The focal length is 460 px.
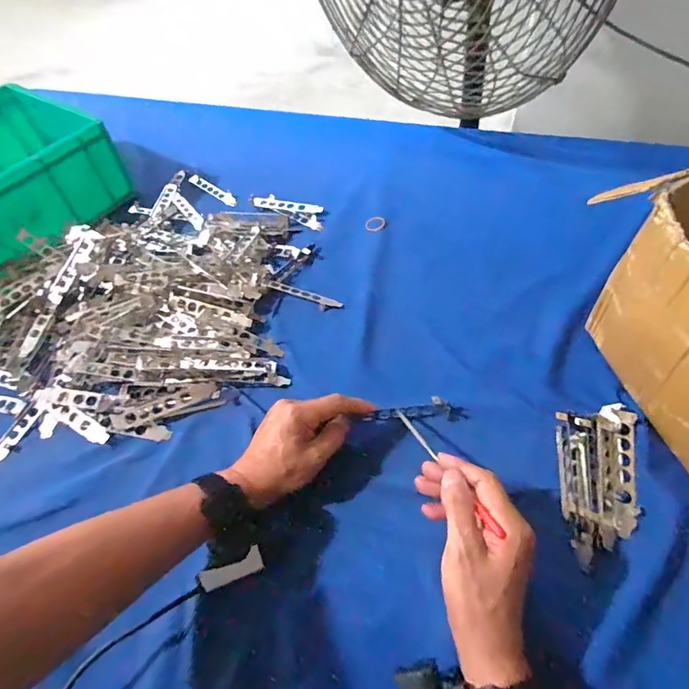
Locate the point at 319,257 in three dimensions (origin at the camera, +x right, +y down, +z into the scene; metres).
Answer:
(-0.037, -0.132, 0.675)

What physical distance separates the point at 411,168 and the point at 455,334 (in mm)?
370

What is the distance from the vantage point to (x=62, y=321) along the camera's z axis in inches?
24.76

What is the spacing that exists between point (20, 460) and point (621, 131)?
140.1 cm

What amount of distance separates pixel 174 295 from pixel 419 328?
0.33 m

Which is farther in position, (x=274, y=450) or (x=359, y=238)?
(x=359, y=238)

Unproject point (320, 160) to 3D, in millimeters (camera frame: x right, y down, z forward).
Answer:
(-45, -355, 850)

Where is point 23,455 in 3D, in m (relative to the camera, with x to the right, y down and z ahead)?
(-0.368, 0.123, 0.542)

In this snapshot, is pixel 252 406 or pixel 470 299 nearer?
pixel 252 406

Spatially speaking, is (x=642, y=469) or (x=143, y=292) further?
(x=143, y=292)

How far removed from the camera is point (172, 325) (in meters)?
0.60

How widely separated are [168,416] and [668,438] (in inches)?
20.55

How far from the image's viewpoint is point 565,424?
480mm

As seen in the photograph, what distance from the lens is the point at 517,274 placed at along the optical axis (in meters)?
0.63

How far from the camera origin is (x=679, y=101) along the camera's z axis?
1.04m

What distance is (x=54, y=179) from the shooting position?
70.9 centimetres

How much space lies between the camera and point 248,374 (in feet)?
1.85

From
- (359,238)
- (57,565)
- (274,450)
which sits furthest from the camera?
(359,238)

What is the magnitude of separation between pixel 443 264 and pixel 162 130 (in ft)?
2.30

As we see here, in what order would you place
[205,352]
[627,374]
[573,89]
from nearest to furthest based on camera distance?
[627,374]
[205,352]
[573,89]

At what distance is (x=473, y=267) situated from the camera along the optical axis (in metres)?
0.65

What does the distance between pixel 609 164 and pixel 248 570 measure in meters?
0.74

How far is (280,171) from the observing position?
35.14 inches
